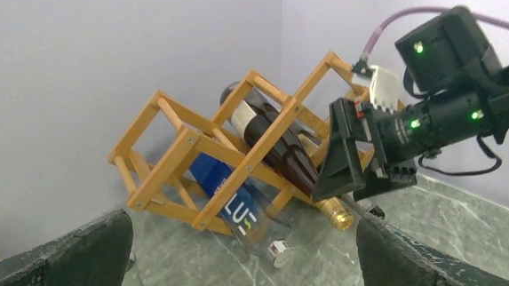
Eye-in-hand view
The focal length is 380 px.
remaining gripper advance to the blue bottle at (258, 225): 20.3 cm
